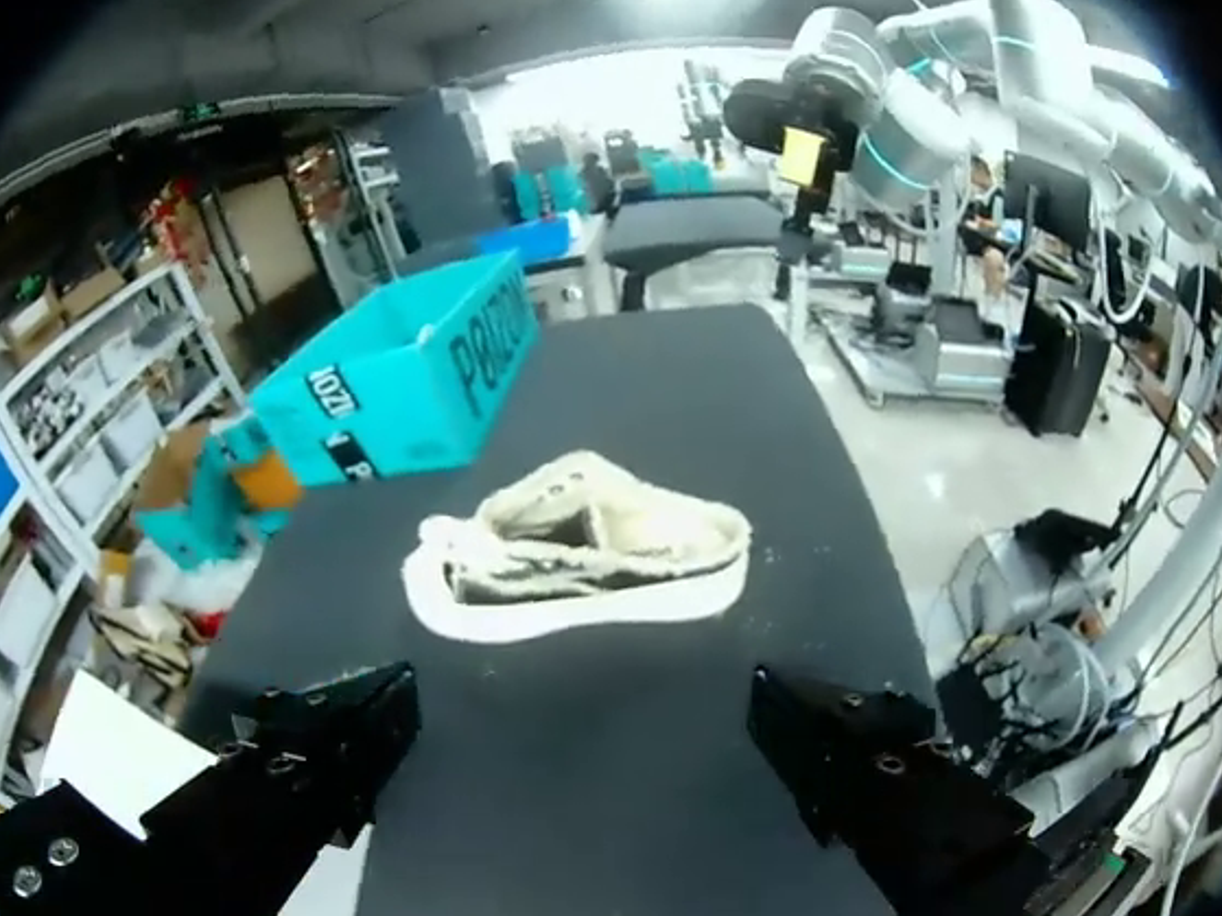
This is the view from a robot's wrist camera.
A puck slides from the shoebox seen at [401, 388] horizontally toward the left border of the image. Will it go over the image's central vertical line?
no
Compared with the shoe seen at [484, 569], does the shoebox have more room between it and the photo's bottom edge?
yes
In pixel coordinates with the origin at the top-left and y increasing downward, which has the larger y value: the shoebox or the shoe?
the shoe
